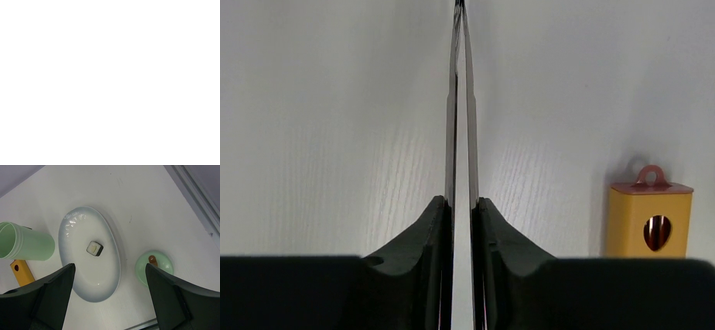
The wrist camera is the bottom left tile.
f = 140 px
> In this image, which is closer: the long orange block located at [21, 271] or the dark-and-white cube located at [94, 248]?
It looks like the dark-and-white cube is nearer.
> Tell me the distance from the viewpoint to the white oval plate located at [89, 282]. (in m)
Maybe 0.439 meters.
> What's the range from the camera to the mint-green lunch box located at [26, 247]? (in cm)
It's roughly 38.7 centimeters from the lens.
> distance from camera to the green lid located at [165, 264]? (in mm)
About 369 millimeters from the camera.
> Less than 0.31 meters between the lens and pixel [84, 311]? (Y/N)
N.
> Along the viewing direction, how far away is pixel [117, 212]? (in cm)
About 45.0 centimeters from the camera.
